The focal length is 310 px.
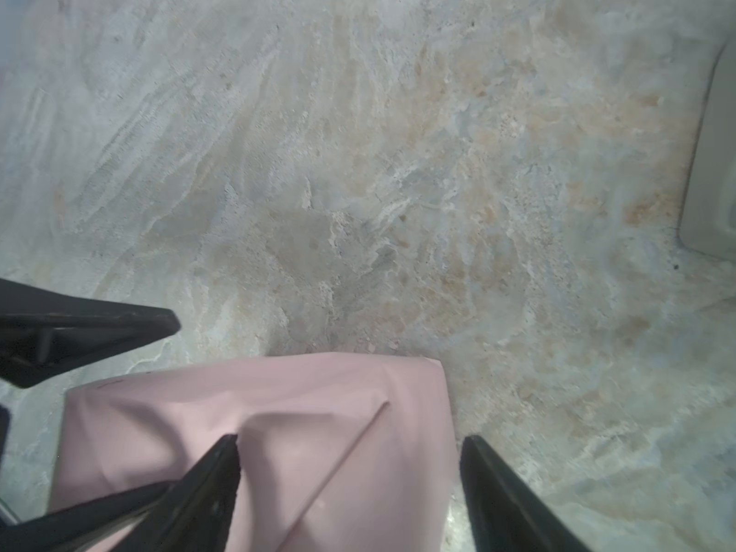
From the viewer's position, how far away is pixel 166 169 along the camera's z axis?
0.294 m

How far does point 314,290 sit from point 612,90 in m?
0.226

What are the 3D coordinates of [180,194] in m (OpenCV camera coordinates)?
(-0.180, -0.073, 0.285)

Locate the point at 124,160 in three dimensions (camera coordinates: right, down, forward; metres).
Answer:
(-0.258, -0.114, 0.312)

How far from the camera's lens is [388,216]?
0.227m

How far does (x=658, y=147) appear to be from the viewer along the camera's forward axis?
0.614 feet

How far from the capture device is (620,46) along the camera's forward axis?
0.648 ft

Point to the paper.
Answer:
[314, 391]

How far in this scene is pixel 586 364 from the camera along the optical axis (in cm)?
18.6

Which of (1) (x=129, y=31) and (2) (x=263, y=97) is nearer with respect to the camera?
(2) (x=263, y=97)

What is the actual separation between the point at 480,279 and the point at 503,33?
0.160m

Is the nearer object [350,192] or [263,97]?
[350,192]

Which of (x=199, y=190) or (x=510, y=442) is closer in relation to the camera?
(x=510, y=442)

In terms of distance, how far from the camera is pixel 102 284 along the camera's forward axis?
11.93 inches

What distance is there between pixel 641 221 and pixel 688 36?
0.338 feet

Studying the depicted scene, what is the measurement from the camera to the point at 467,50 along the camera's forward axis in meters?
0.223

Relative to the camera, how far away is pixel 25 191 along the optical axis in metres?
0.358

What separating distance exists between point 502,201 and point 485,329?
0.079 meters
